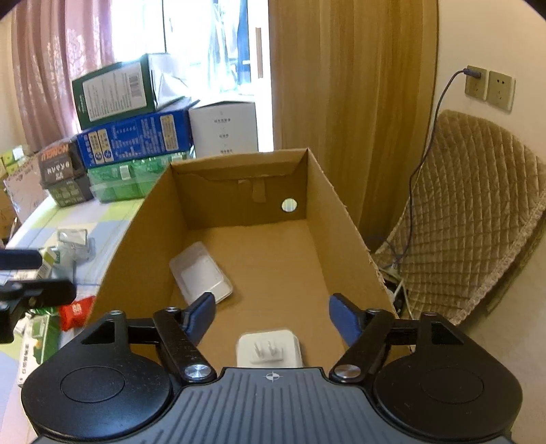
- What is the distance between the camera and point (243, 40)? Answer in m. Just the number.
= 1.499
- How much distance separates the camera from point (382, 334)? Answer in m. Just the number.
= 0.074
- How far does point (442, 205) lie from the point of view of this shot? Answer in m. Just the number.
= 0.542
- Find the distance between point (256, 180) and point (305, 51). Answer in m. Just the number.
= 0.402
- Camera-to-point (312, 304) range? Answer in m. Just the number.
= 0.296
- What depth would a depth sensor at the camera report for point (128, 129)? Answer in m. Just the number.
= 0.416
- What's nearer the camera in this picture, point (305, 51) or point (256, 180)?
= point (256, 180)
